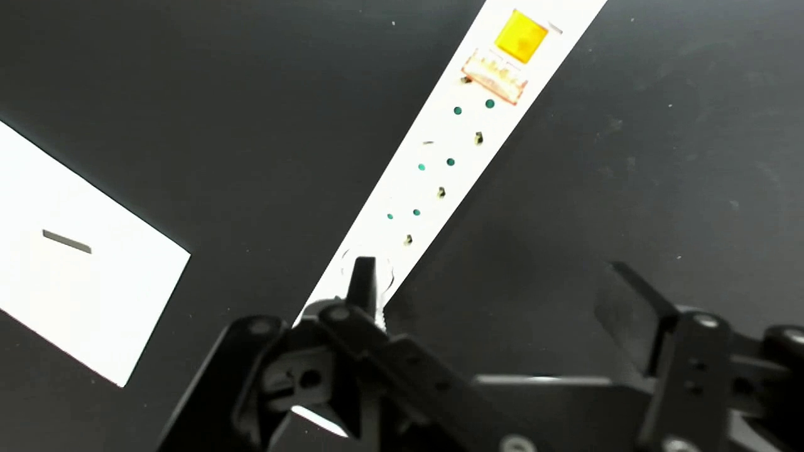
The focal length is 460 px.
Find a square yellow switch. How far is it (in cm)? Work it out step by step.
Pixel: (522, 36)
Opposite edges: (504, 27), (537, 48)
Apparent span = sqrt((537 - 504)^2 + (48 - 27)^2) = 39 px
Physical span: about 2.0 cm
Distance = focal length * physical span / apparent span = 460 * 2.0 / 39 = 23.6 cm
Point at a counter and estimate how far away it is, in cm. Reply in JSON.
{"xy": [251, 125], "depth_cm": 33.8}
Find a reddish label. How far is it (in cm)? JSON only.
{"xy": [496, 75], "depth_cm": 25.5}
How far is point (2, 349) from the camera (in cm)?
52.9
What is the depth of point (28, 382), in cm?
54.5
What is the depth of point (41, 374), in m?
0.533
